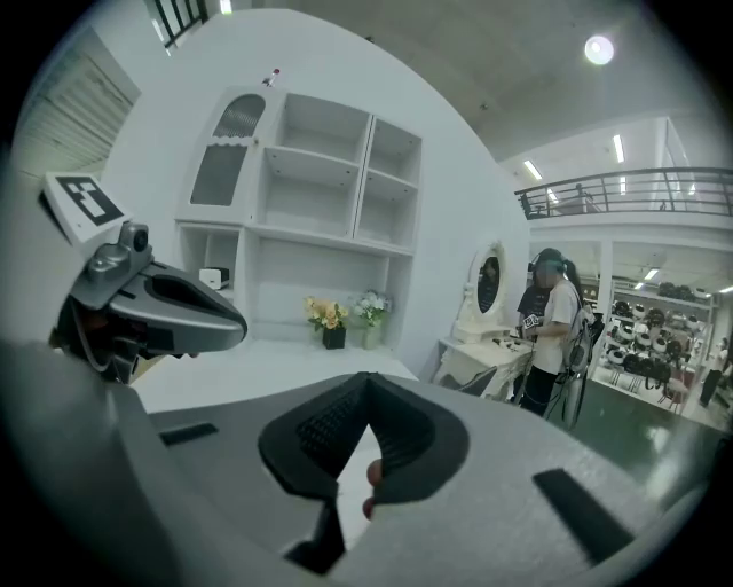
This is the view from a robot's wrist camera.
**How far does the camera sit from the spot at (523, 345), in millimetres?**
The spot at (523, 345) sits 1132 millimetres from the camera.

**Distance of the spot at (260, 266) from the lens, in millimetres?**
The spot at (260, 266) is at a depth of 771 millimetres.

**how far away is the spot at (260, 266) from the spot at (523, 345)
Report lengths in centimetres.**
A straight line from the spot at (523, 345) to the spot at (260, 266) would be 196.3 centimetres long.

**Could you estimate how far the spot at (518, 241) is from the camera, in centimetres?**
The depth of the spot at (518, 241) is 154.2 centimetres.

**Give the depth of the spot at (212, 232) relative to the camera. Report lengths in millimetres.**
In camera coordinates, the spot at (212, 232) has a depth of 587 millimetres.

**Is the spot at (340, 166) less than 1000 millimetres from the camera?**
Yep

